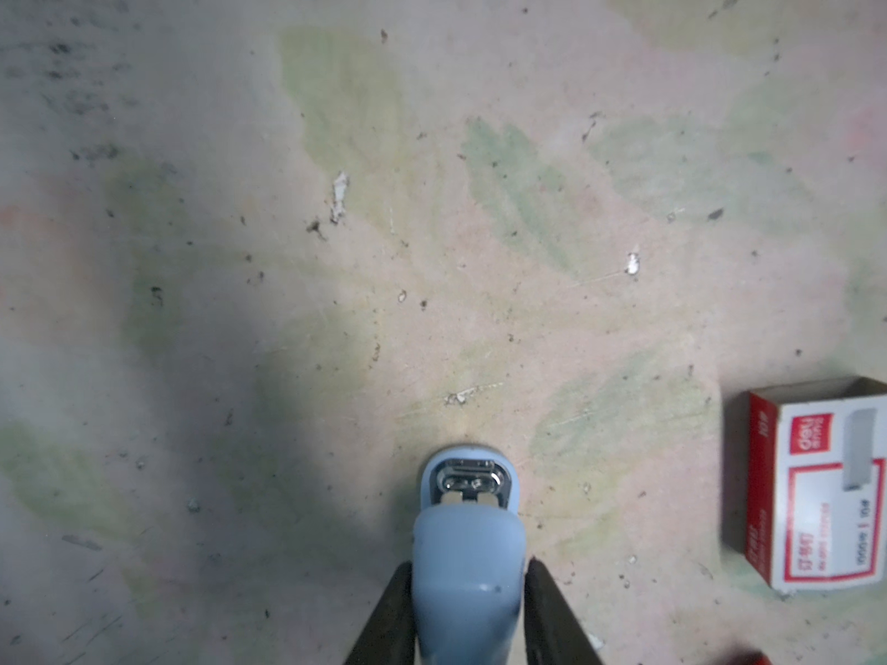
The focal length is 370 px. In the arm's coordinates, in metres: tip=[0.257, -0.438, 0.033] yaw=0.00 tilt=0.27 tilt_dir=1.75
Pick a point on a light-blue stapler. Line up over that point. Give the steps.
Light-blue stapler: pixel (465, 536)
Spot straight below the gripper: (464, 579)
Offset right in the picture ≈ 0.001 m
Offset up in the picture ≈ 0.016 m
Picture right, in the arm's axes = (cos(yaw), sin(yaw)) = (cos(0.00), sin(0.00)) = (1.000, 0.000)
Picture up, in the arm's axes = (-sin(yaw), cos(yaw)) = (0.000, 1.000)
Move = offset right × picture right + offset up × picture up = 0.001 × (1.000, 0.000) + 0.016 × (0.000, 1.000) = (0.001, 0.016) m
New position = tip + move = (0.257, -0.438) + (0.001, 0.016) = (0.258, -0.422) m
Length of the move = √(0.001² + 0.016²) = 0.016 m
Lined up before moving (within 0.02 m)? 0.016 < 0.02, so yes
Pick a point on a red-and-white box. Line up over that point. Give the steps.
Red-and-white box: pixel (814, 489)
Spot straight below the gripper: (464, 579)
Offset right in the picture ≈ 0.091 m
Offset up in the picture ≈ 0.019 m
Picture right, in the arm's axes = (cos(yaw), sin(yaw)) = (cos(0.00), sin(0.00)) = (1.000, 0.000)
Picture up, in the arm's axes = (-sin(yaw), cos(yaw)) = (0.000, 1.000)
Move = offset right × picture right + offset up × picture up = 0.091 × (1.000, 0.000) + 0.019 × (0.000, 1.000) = (0.091, 0.019) m
New position = tip + move = (0.257, -0.438) + (0.091, 0.019) = (0.348, -0.419) m
Length of the move = √(0.091² + 0.019²) = 0.093 m
Lined up before moving (within 0.02 m)? 0.093 ≥ 0.02, so no
